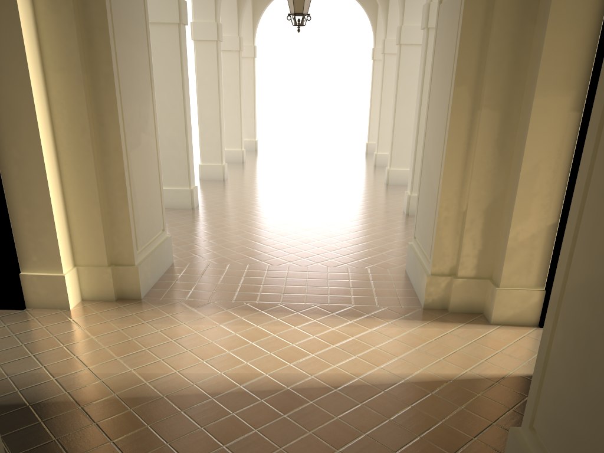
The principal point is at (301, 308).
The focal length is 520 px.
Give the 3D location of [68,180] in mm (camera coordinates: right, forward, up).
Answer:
(-2647, 5862, 1454)

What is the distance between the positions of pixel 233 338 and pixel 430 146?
347cm

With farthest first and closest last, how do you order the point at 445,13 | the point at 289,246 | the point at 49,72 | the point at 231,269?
the point at 289,246 > the point at 231,269 > the point at 445,13 > the point at 49,72

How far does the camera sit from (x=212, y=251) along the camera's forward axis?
839 cm

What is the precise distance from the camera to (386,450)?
384cm

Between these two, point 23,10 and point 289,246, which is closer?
point 23,10

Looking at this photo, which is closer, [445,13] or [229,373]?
[229,373]

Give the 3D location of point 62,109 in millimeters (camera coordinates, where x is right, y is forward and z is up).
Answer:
(-2576, 5563, 2148)

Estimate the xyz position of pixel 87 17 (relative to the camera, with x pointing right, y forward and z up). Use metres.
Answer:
(-2.21, 5.30, 2.99)

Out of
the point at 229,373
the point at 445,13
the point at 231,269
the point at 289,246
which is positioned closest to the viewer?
the point at 229,373

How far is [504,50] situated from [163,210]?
15.6ft

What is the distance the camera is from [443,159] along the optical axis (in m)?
5.78

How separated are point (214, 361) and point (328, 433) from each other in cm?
153

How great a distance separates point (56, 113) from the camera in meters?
5.58

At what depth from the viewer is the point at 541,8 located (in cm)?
497

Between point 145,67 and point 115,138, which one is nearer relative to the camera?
point 115,138

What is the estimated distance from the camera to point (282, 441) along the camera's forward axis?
12.8 feet

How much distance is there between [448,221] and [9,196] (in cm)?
492

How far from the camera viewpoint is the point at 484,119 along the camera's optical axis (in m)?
5.44

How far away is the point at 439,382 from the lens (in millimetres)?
4753

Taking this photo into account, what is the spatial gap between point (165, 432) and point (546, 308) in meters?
4.32

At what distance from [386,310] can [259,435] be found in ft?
9.32

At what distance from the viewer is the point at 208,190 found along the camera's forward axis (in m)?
13.3
